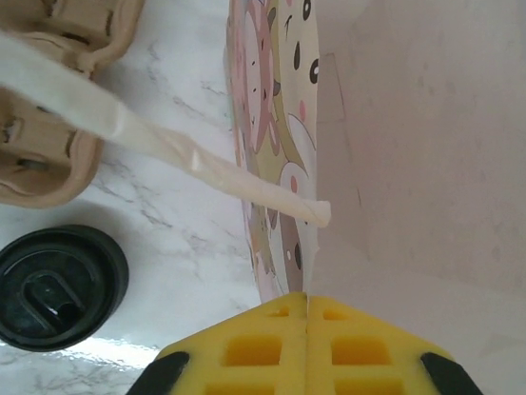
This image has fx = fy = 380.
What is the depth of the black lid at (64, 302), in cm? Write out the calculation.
Physical size ≈ 8.7 cm
Opposite edges: (64, 226), (64, 348)
Size in pixels = 348 - 226 = 122 px
Depth = focal length · physical size / size in pixels = 380 · 8.7 / 122 = 27.1 cm
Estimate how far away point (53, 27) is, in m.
0.308
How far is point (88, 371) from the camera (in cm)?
30.7
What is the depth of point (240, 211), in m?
0.345
